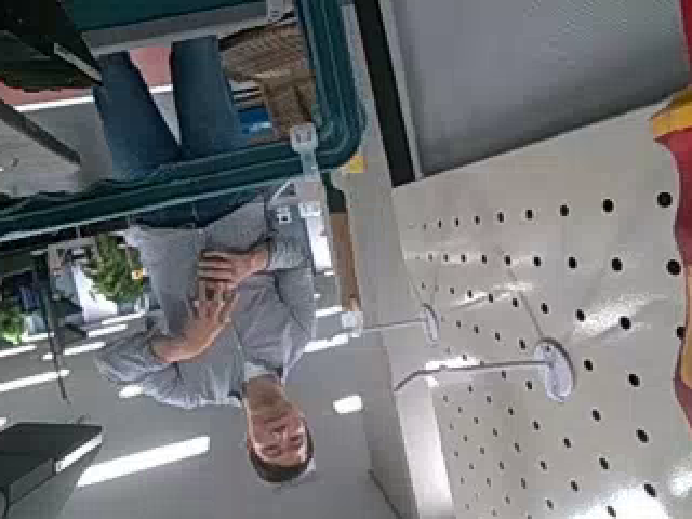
Looking at this photo, would you say pixel (340, 396) is nearer to the camera than pixel (7, 152)? Answer in JSON.
Answer: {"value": false}
what is the distance from camera to pixel (491, 284) minus the distance to pixel (543, 78)
Use centimetres. Answer in JSON.
Answer: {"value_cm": 4.8}
Measure how far pixel (491, 284) and pixel (437, 485) are from each other. Use centimetres. Answer in JSON.
Answer: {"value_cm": 226.8}
Report the point-to-point distance between pixel (7, 152) and pixel (340, 396). Use centimetres. Answer in JSON.
Answer: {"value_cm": 292.5}
From the camera, how far is pixel (645, 52)? Use centimetres. Answer in JSON.
Answer: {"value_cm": 22.4}
What's the camera's distance to pixel (476, 275)? Use centimetres. Answer in JSON.
Answer: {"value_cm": 35.5}
Estimate the distance between the camera and pixel (437, 485). Use centimetres. Answer in JSON.
Answer: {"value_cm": 229.6}
Please give distance of pixel (645, 52) from pixel (543, 78). Use centimetres. Answer in JSON.
Answer: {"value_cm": 7.0}
